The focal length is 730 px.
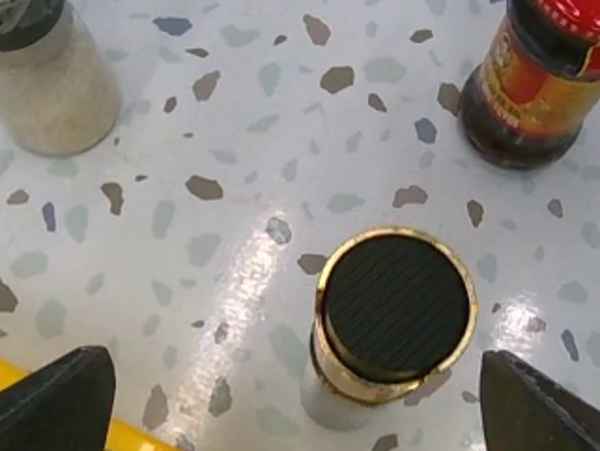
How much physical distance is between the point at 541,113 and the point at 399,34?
0.120 meters

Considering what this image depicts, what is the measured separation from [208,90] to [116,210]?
8.4cm

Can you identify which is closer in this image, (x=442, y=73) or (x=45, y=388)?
(x=45, y=388)

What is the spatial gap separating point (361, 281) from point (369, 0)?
280mm

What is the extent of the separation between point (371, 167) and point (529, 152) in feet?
0.275

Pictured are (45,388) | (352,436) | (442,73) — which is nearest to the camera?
(45,388)

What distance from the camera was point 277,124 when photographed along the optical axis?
0.403 m

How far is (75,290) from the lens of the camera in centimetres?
36.9

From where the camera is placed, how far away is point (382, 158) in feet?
1.305

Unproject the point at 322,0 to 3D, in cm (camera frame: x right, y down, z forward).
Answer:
(1.3, -13.2, 43.2)

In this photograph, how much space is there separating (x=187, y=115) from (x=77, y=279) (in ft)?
0.349

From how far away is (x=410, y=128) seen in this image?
40.5 cm

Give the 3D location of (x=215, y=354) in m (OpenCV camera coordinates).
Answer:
(-0.041, 0.063, 0.359)

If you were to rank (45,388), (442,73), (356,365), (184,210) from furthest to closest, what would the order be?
(442,73), (184,210), (356,365), (45,388)

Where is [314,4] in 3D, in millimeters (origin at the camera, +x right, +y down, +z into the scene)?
(9, -129, 431)

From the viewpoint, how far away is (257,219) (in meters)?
0.384

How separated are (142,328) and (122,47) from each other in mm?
162

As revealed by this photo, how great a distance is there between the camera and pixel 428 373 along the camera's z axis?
7.45 inches

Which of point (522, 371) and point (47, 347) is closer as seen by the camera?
point (522, 371)

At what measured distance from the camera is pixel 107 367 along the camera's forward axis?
0.481ft

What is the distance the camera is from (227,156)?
0.396 metres

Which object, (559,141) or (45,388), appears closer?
(45,388)

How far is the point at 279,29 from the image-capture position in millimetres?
425
